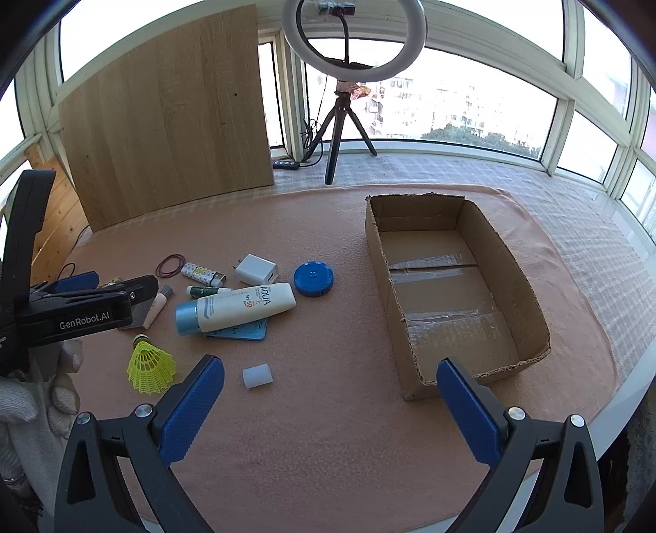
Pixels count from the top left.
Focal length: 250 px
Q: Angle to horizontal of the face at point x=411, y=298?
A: about 1 degree
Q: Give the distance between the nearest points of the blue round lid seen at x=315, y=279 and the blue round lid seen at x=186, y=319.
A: about 120 mm
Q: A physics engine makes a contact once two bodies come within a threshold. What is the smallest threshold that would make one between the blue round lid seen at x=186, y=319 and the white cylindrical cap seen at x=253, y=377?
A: about 69 mm
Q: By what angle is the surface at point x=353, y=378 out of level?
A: about 0 degrees
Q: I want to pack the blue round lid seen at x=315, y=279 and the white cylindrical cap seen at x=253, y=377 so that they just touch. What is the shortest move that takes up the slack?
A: about 98 mm
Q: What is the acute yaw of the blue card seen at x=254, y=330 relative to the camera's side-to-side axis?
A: about 16 degrees
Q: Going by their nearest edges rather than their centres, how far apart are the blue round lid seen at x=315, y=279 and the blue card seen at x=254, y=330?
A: about 53 mm
